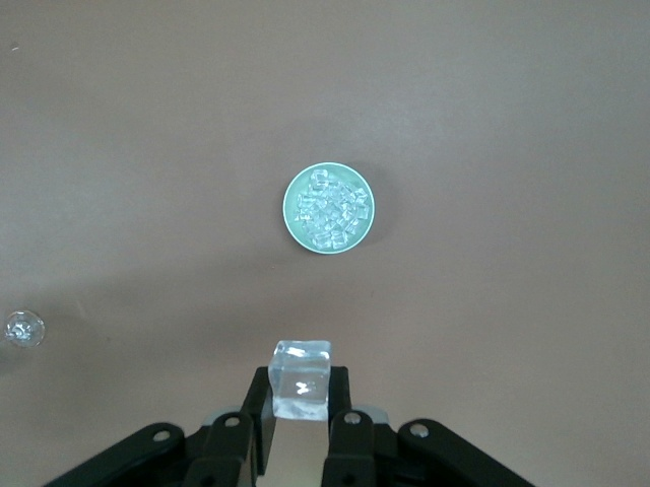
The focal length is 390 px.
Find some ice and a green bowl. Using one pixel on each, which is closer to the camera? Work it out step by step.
Ice: pixel (301, 364), depth ~ 15.0 cm
Green bowl: pixel (341, 171), depth ~ 57.9 cm
Comparison: 15.0 < 57.9
Closer to the camera: ice
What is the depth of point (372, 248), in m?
0.635
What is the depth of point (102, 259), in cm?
65.4
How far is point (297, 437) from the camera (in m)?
0.696
